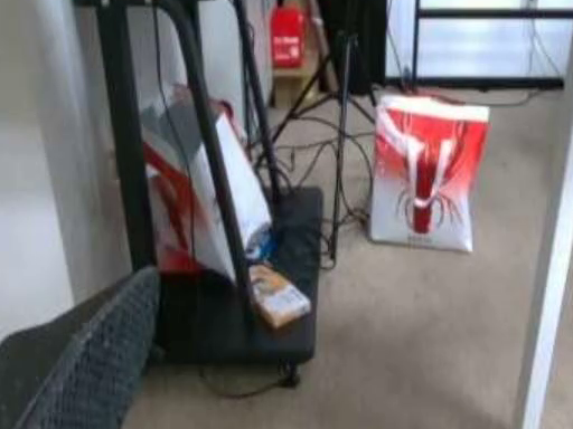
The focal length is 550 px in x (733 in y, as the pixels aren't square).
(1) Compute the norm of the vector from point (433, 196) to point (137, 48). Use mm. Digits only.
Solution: 777
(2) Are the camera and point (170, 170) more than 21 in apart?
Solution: yep
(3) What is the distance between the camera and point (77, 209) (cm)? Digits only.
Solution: 100.7
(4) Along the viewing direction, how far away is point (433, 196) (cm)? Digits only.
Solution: 142.4
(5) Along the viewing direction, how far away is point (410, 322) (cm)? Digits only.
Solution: 122.3
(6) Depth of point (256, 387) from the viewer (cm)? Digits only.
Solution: 107.9
